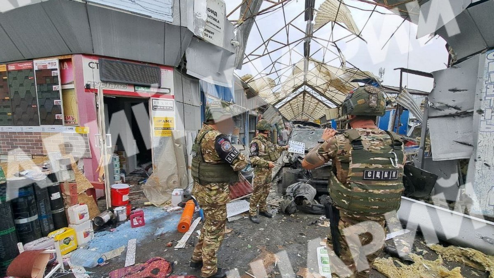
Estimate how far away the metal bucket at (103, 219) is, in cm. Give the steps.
Opposite edges: (94, 224), (112, 212)
True size ≈ 38.9 cm
Size in the image = √((112 − 94)² + (224 − 212)²) = 22 px
Focal length ≈ 190 px
Distance = focal length × true size / size in the image = 190 × 38.9 / 22 = 336.0 cm
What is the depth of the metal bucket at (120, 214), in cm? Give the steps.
Opposite edges: (120, 206), (120, 222)
True size ≈ 30.2 cm
Size in the image = 222 − 206 = 16 px
Distance = focal length × true size / size in the image = 190 × 30.2 / 16 = 358.6 cm
